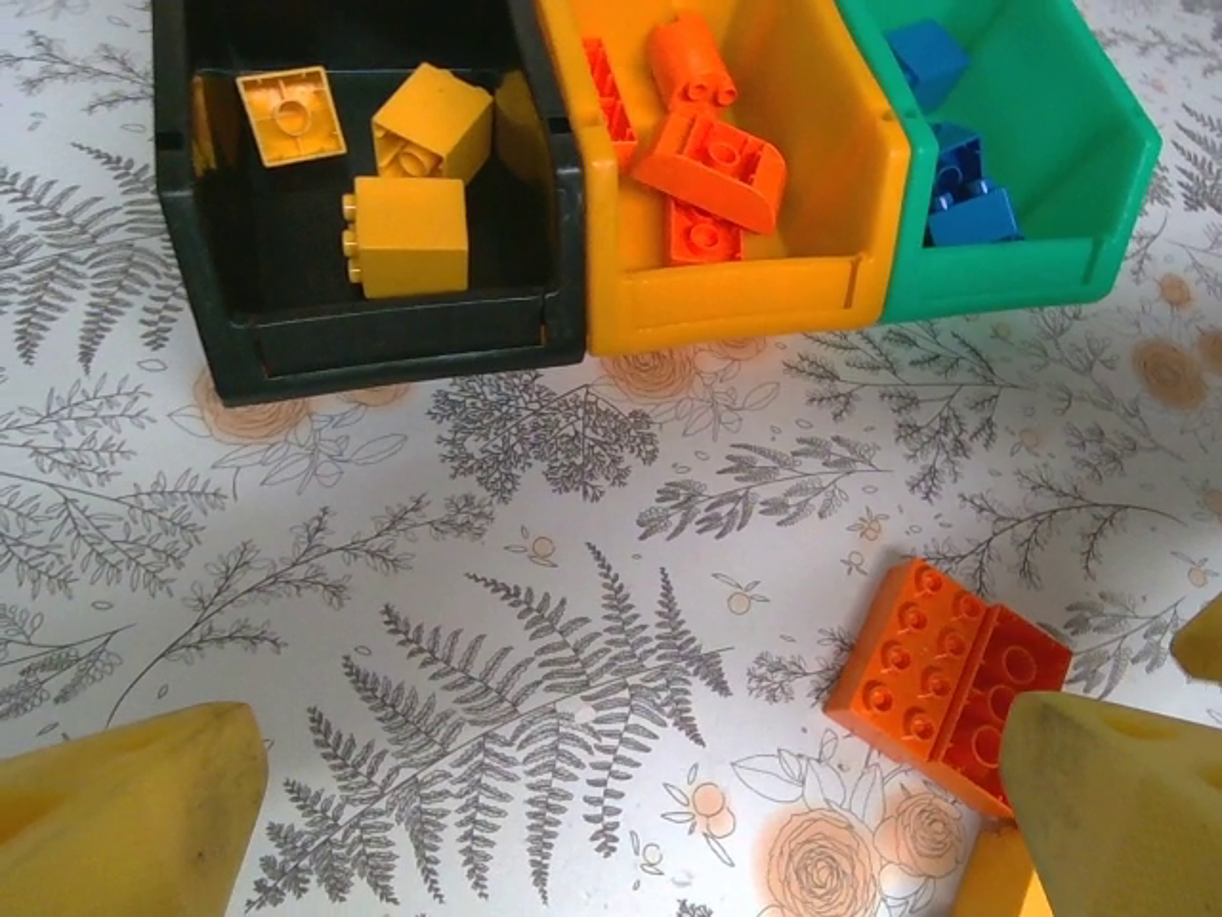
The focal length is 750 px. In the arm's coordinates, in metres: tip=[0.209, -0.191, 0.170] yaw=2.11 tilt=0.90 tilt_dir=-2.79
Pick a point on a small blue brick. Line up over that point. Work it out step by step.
Small blue brick: at (982, 220)
Going straight down, the gripper lands at: (517, 773)
Gap right in the picture ≈ 0.175 m
Gap up in the picture ≈ 0.204 m
Picture right, in the arm's axes = (cos(yaw), sin(yaw)) = (cos(2.11), sin(2.11)) = (-0.513, 0.858)
Picture up, in the arm's axes = (-sin(yaw), cos(yaw)) = (-0.858, -0.513)
Move = gap right · picture right + gap up · picture up = 0.175 · (-0.513, 0.858) + 0.204 · (-0.858, -0.513) = (-0.265, 0.045) m
Goal = tip + move = (0.209, -0.191) + (-0.265, 0.045) = (-0.056, -0.146) m
Distance to move = √((-0.265)² + 0.045²) = 0.269 m
Already lined up (within 0.02 m)? 0.269 ≥ 0.02, so no
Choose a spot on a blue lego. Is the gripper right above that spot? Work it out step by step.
Blue lego: at (930, 58)
Going straight down, the gripper lands at: (517, 773)
Gap right in the picture ≈ 0.182 m
Gap up in the picture ≈ 0.318 m
Picture right, in the arm's axes = (cos(yaw), sin(yaw)) = (cos(2.11), sin(2.11)) = (-0.513, 0.858)
Picture up, in the arm's axes = (-sin(yaw), cos(yaw)) = (-0.858, -0.513)
Move = gap right · picture right + gap up · picture up = 0.182 · (-0.513, 0.858) + 0.318 · (-0.858, -0.513) = (-0.366, -0.007) m
Goal = tip + move = (0.209, -0.191) + (-0.366, -0.007) = (-0.157, -0.198) m
Distance to move = √((-0.366)² + (-0.007)²) = 0.366 m
Lined up (within 0.02 m)? 0.366 ≥ 0.02, so no
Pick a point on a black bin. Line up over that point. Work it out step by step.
Black bin: at (291, 329)
Going straight down, the gripper lands at: (517, 773)
Gap right in the picture ≈ -0.080 m
Gap up in the picture ≈ 0.126 m
Picture right, in the arm's axes = (cos(yaw), sin(yaw)) = (cos(2.11), sin(2.11)) = (-0.513, 0.858)
Picture up, in the arm's axes = (-sin(yaw), cos(yaw)) = (-0.858, -0.513)
Move = gap right · picture right + gap up · picture up = -0.080 · (-0.513, 0.858) + 0.126 · (-0.858, -0.513) = (-0.067, -0.133) m
Goal = tip + move = (0.209, -0.191) + (-0.067, -0.133) = (0.142, -0.324) m
Distance to move = √((-0.067)² + (-0.133)²) = 0.149 m
Already lined up (within 0.02 m)? 0.149 ≥ 0.02, so no
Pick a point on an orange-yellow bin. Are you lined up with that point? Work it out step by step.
Orange-yellow bin: at (812, 100)
Going straight down, the gripper lands at: (517, 773)
Gap right in the picture ≈ 0.101 m
Gap up in the picture ≈ 0.247 m
Picture right, in the arm's axes = (cos(yaw), sin(yaw)) = (cos(2.11), sin(2.11)) = (-0.513, 0.858)
Picture up, in the arm's axes = (-sin(yaw), cos(yaw)) = (-0.858, -0.513)
Move = gap right · picture right + gap up · picture up = 0.101 · (-0.513, 0.858) + 0.247 · (-0.858, -0.513) = (-0.264, -0.040) m
Goal = tip + move = (0.209, -0.191) + (-0.264, -0.040) = (-0.055, -0.231) m
Distance to move = √((-0.264)² + (-0.040)²) = 0.267 m
Lined up (within 0.02 m)? 0.267 ≥ 0.02, so no
